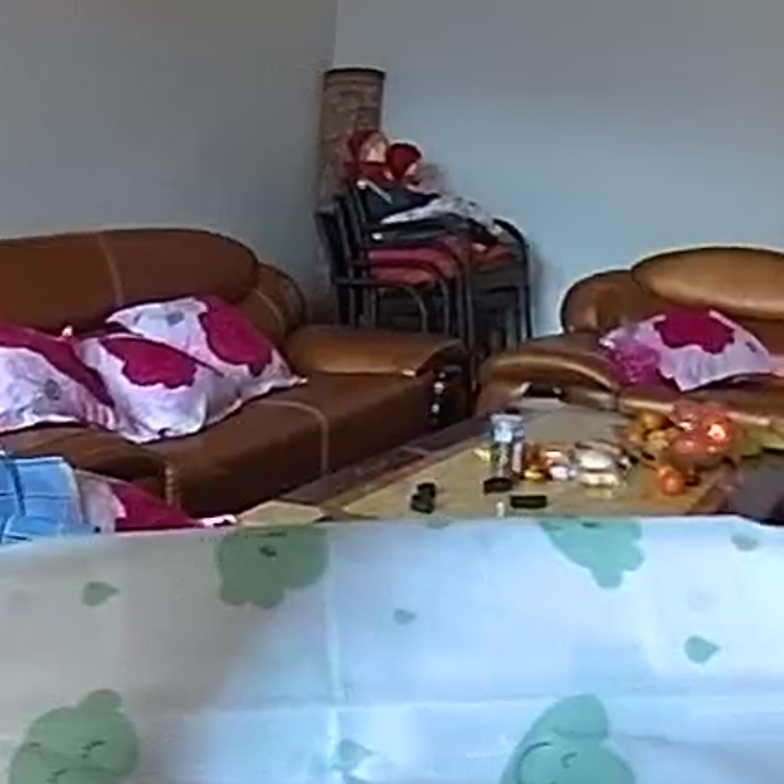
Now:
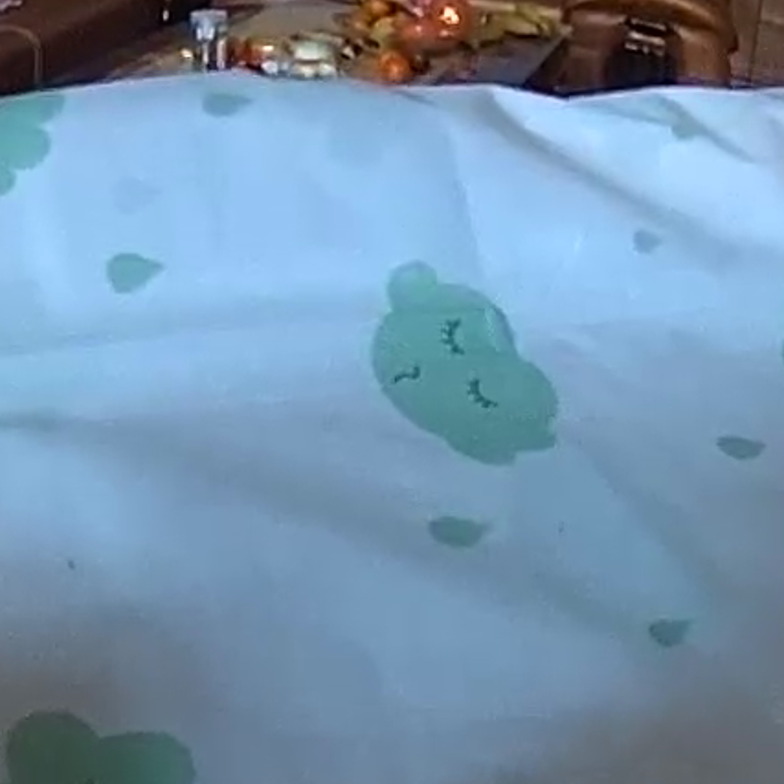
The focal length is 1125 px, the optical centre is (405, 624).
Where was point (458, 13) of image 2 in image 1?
[723, 429]
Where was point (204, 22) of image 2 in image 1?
[501, 426]
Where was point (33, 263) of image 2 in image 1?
[639, 635]
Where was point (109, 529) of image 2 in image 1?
out of view
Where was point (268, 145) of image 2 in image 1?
[776, 575]
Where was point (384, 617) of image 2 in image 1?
out of view
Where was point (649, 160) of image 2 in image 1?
out of view
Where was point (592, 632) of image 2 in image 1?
out of view
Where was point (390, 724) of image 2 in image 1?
out of view
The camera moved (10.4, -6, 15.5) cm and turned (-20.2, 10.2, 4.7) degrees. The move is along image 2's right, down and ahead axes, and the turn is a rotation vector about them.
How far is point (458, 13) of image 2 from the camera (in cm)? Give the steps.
Same point in image 1: (723, 429)
Lens distortion: too large to triangulate
Depth by eye ≈ 182.0 cm
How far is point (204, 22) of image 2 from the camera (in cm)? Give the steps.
Same point in image 1: (501, 426)
Lens distortion: too large to triangulate
Depth by eye ≈ 168.9 cm
